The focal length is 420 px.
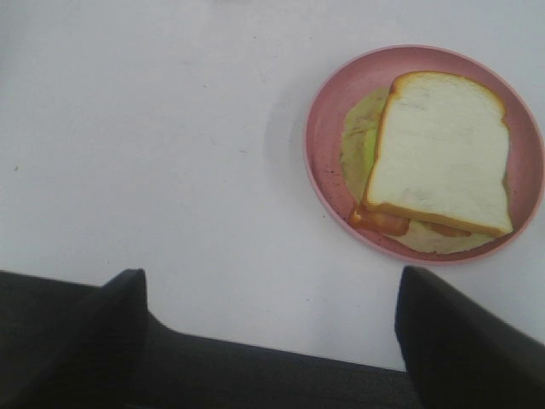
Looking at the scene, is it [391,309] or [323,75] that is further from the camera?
[323,75]

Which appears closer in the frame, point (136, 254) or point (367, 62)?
point (136, 254)

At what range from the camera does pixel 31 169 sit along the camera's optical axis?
39.3cm

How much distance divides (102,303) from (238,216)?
28.5cm

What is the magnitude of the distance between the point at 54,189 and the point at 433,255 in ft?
1.095

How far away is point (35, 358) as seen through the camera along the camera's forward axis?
0.074 m

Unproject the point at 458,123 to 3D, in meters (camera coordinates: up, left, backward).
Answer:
(0.053, -0.153, -0.353)

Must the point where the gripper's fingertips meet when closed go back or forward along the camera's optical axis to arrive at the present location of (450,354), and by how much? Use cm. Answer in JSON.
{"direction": "back", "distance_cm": 2.9}

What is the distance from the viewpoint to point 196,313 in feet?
1.148

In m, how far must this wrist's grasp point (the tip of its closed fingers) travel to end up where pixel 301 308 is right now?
0.243

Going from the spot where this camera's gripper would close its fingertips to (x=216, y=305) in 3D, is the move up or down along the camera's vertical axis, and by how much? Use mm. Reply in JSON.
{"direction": "down", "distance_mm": 66}

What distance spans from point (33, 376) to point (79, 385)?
14mm

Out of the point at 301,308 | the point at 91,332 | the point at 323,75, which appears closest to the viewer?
the point at 91,332

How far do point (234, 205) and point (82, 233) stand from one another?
5.27 inches

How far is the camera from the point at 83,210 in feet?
1.246

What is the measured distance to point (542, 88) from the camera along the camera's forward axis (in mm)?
431

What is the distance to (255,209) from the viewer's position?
0.381 m

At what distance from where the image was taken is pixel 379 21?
45.4cm

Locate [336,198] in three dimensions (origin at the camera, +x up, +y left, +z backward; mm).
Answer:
(-10, -58, -379)

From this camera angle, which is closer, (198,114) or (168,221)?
(168,221)

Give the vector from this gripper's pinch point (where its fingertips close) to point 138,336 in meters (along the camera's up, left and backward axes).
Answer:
(-0.007, 0.035, 0.009)

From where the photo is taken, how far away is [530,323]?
35.1 centimetres

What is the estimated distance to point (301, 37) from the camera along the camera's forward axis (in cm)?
44.6

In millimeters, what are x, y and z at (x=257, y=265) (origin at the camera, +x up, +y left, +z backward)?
(-66, 13, -364)

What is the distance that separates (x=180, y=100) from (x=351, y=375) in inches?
11.43

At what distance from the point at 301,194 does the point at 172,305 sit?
0.145 meters

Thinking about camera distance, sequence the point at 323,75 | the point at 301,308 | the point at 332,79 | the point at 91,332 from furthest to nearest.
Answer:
the point at 323,75, the point at 332,79, the point at 301,308, the point at 91,332
